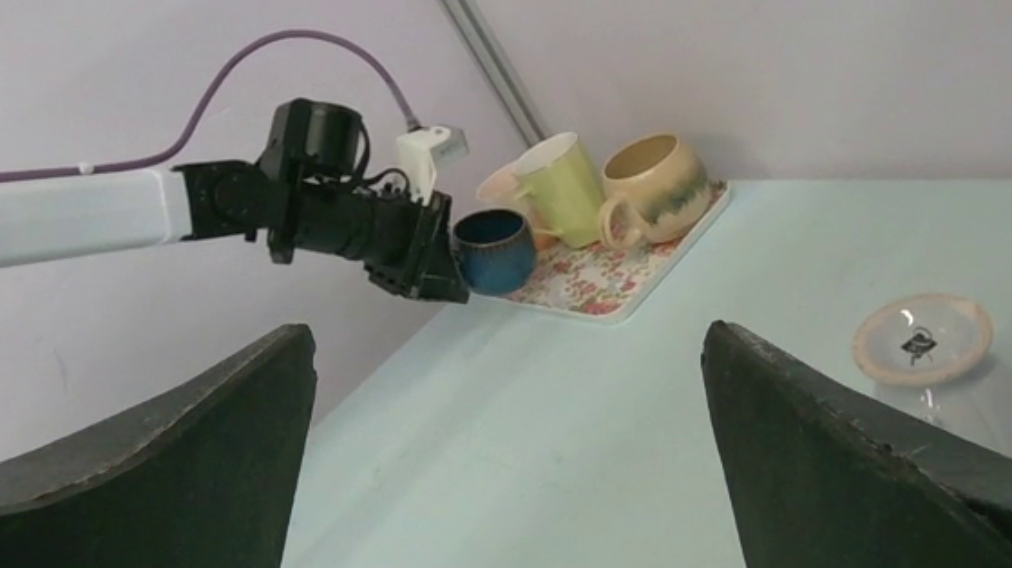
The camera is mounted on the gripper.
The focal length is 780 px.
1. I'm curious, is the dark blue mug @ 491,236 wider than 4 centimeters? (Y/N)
Y
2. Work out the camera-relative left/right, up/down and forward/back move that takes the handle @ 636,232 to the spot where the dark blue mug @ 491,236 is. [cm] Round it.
left by 15; down by 0; forward by 3
